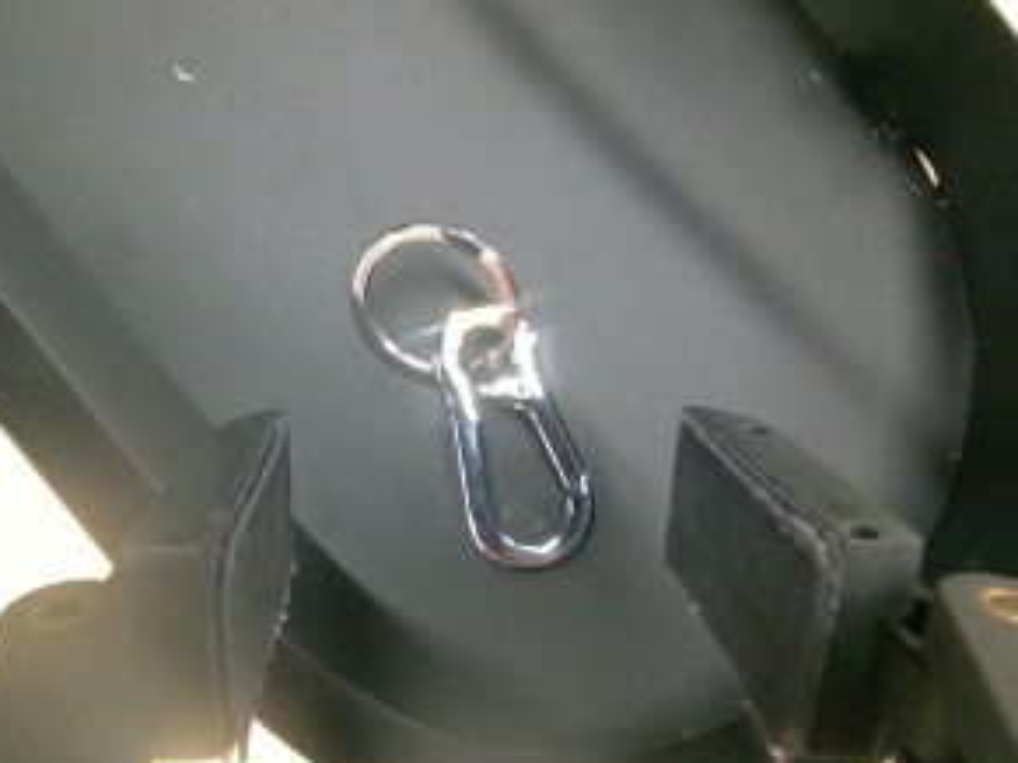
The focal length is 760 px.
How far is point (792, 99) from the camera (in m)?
0.14
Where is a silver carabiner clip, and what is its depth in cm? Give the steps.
Location: (502, 383)
Opposite edges: (399, 233), (568, 551)
Apparent size = √((568 - 399)² + (551 - 233)²) = 360 px
Real size ≈ 6.8 cm
Depth = focal length · real size / apparent size = 760 · 6.8 / 360 = 14.4 cm
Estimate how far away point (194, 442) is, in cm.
14.7
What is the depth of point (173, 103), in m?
0.15
